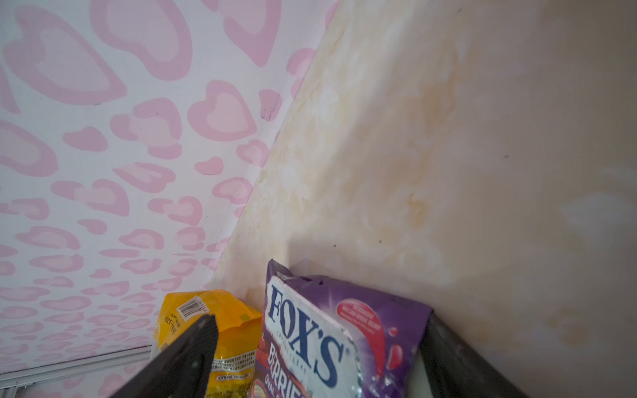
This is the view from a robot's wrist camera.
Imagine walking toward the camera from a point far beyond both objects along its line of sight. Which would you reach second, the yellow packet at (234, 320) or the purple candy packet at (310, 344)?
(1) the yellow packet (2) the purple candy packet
2

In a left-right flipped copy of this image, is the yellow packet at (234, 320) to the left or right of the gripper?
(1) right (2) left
1

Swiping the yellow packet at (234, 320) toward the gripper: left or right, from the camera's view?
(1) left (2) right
2

